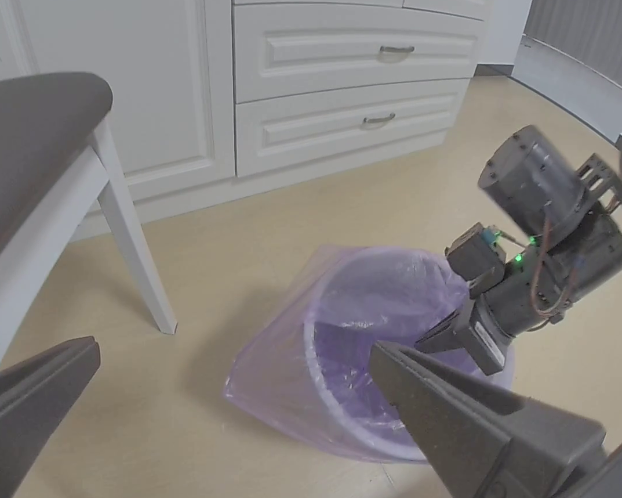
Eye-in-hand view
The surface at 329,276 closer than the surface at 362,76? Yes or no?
Yes

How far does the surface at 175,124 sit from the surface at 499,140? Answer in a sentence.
It's about 52.0 inches.

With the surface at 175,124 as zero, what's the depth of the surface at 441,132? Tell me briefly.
About 19.8 inches.

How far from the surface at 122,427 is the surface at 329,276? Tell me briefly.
Straight line: 15.4 inches.

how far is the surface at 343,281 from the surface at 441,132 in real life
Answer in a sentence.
They're about 34.1 inches apart.

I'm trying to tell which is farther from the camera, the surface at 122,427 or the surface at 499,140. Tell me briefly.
The surface at 499,140, I'd say.

